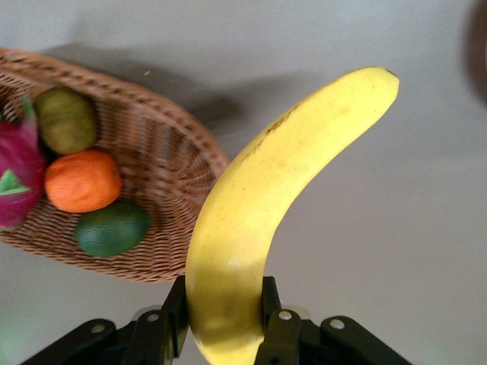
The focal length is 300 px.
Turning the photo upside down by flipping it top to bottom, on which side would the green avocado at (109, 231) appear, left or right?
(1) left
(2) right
1

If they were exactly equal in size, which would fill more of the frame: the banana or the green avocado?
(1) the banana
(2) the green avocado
1

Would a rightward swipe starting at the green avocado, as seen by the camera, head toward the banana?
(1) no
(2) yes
2

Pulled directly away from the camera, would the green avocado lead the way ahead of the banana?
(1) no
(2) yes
2

